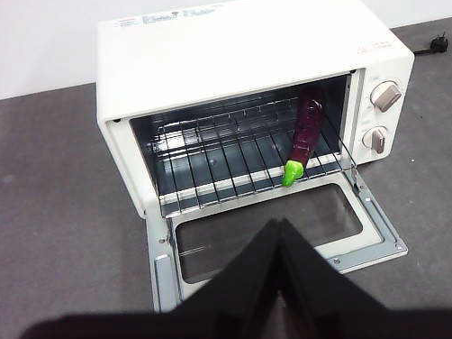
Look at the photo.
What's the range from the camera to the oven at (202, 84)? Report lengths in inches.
17.3 in from the camera.
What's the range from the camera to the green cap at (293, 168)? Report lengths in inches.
19.4 in from the camera.
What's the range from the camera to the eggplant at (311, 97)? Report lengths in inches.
21.3 in from the camera.
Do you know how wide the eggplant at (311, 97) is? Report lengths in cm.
That'd be about 3.3 cm.
